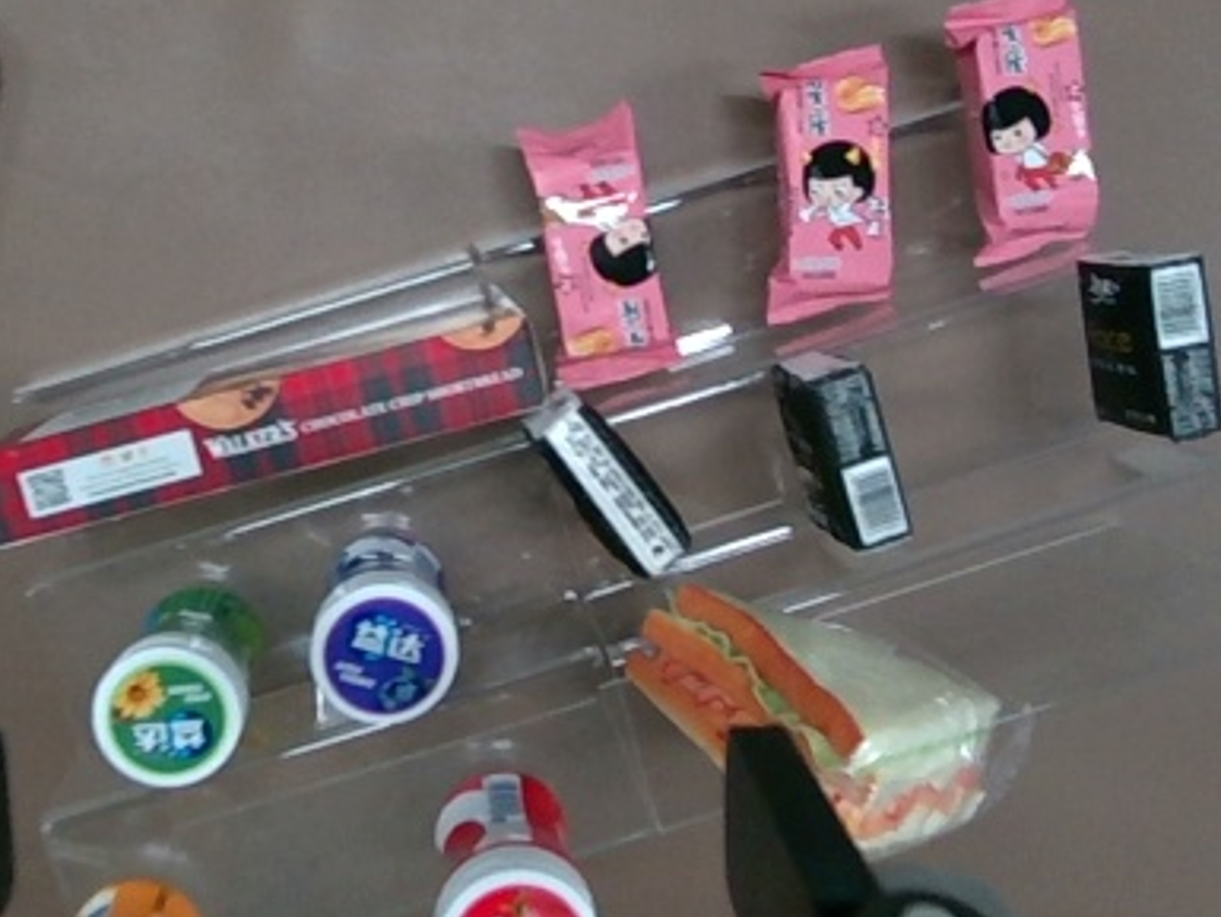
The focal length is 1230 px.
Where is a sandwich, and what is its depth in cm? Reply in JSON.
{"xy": [895, 731], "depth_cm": 37.9}
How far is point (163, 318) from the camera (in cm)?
60.8
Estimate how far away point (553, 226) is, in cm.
54.5
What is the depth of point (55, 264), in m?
0.605
